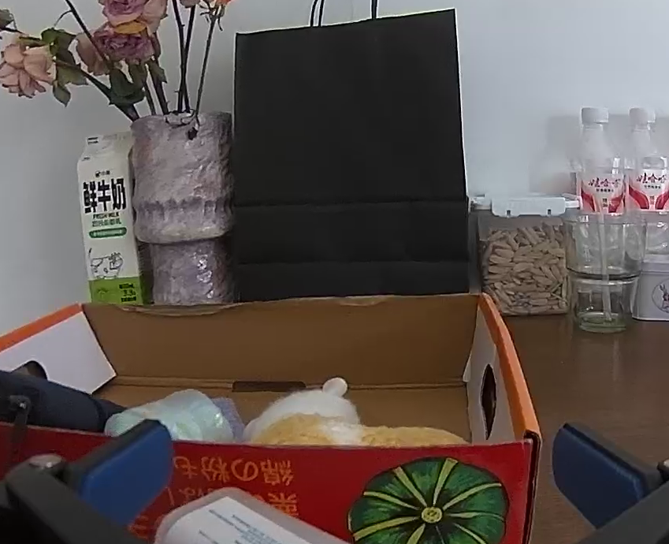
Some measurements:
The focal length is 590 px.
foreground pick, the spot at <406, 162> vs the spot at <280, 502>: the spot at <280, 502>
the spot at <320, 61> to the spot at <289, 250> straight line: 21 cm
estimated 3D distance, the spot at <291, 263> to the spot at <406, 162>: 17 cm
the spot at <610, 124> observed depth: 61 cm
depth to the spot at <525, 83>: 65 cm
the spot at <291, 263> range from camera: 64 cm
